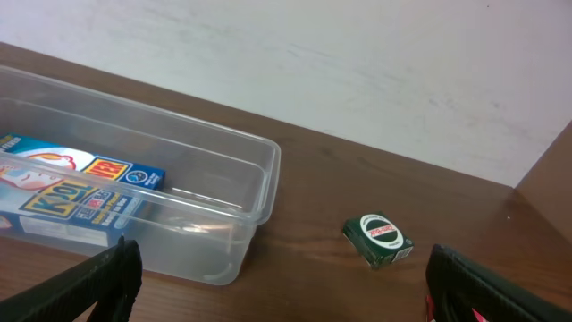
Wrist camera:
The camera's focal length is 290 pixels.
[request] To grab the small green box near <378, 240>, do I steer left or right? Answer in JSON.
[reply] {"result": "right"}
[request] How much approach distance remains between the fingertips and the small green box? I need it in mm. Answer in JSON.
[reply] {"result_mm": 199}
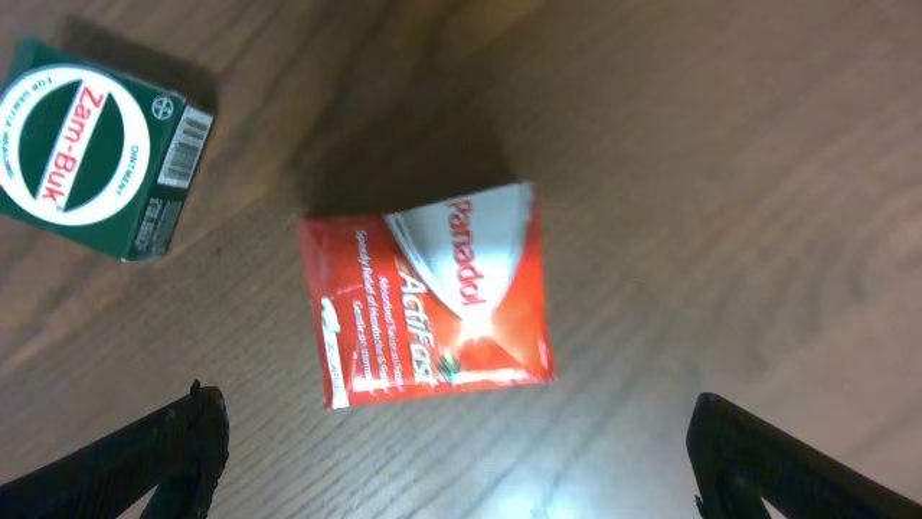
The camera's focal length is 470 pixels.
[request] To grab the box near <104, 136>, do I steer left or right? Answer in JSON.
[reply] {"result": "left"}
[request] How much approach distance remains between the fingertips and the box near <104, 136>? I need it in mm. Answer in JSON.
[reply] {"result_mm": 94}
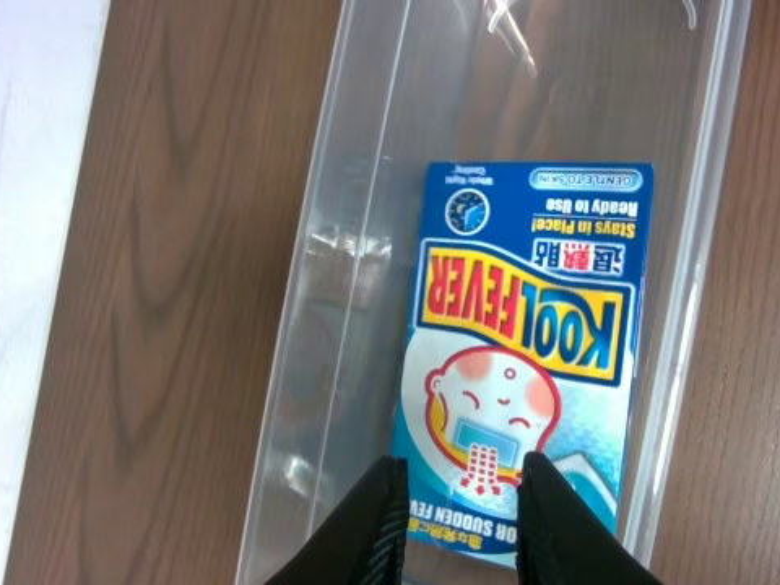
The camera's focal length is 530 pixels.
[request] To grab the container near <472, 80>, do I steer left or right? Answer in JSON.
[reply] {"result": "right"}
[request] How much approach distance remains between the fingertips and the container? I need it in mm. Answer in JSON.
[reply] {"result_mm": 224}
